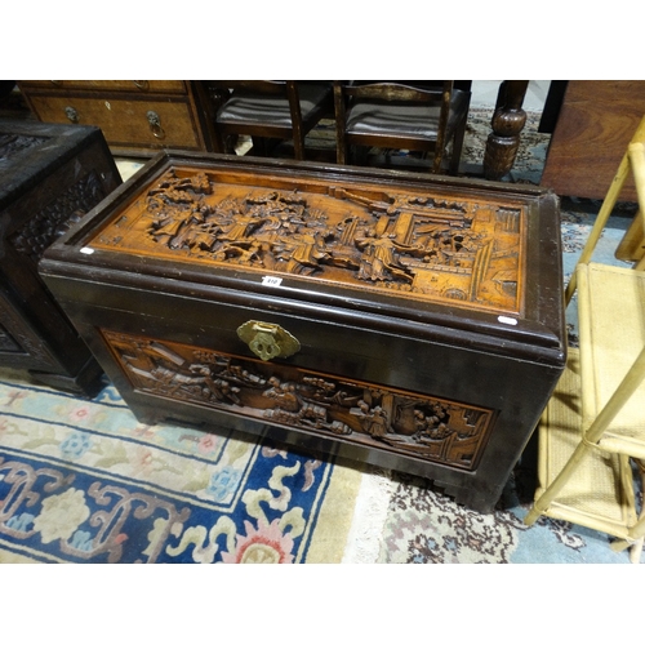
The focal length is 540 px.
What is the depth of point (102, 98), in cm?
211.9
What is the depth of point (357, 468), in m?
1.25
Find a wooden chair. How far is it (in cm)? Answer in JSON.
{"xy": [401, 119], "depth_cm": 165.4}
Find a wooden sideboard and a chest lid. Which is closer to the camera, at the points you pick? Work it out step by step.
Wooden sideboard: at (129, 111), depth ≈ 212.0 cm
Chest lid: at (339, 238), depth ≈ 109.7 cm
Compare the depths: 109.7 < 212.0
Closer: chest lid
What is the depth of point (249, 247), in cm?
107.1
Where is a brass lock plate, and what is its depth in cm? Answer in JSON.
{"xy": [268, 339], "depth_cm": 99.4}
